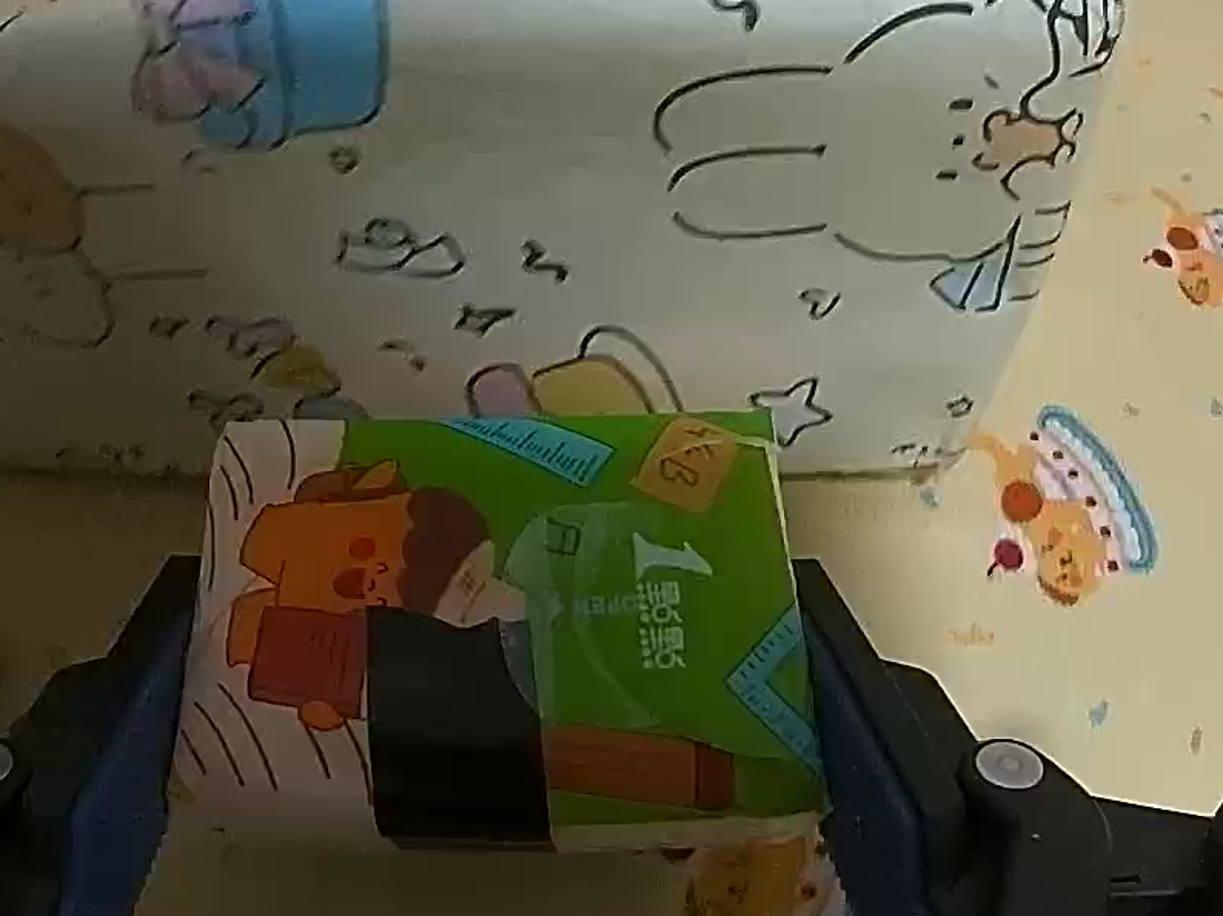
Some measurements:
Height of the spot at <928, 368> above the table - 35 mm
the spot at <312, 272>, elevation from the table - 59 mm
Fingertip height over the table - 20 mm
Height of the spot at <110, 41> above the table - 96 mm
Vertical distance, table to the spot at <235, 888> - 0 mm
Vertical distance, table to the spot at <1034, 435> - 0 mm
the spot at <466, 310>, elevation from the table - 51 mm
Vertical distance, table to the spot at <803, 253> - 59 mm
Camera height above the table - 142 mm
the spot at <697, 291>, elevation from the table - 53 mm
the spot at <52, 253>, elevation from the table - 67 mm
